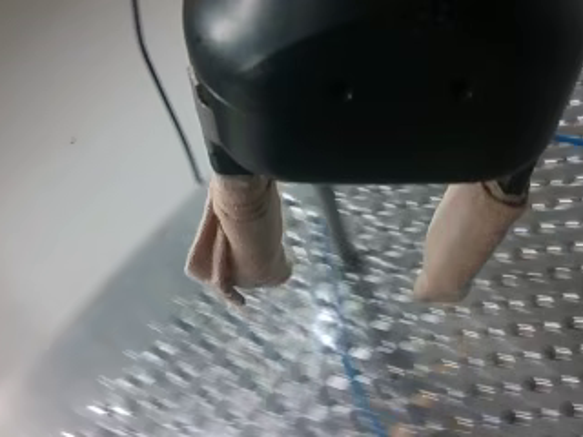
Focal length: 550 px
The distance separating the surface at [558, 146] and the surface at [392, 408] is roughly 187 millimetres.
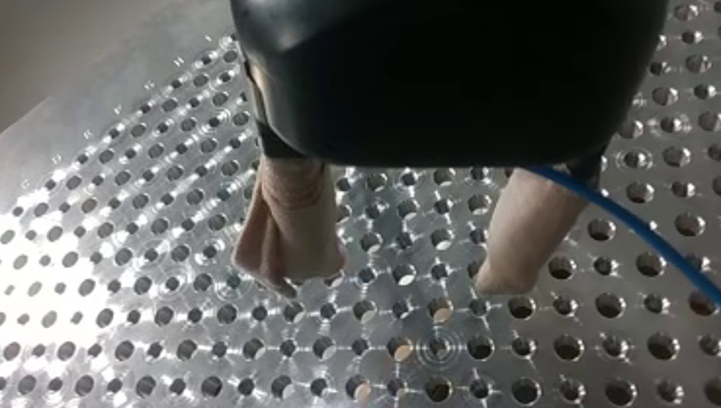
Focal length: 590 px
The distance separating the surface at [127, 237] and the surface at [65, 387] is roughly 67 millimetres.
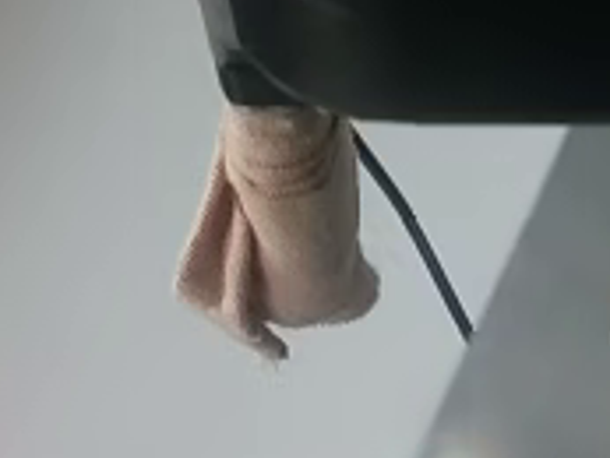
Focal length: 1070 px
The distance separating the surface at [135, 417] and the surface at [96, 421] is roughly 43 millimetres.
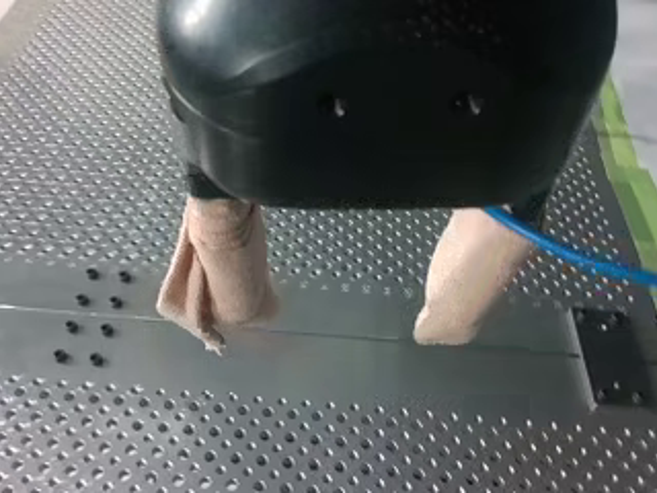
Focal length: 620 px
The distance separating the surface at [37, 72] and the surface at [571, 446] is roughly 738 millimetres.
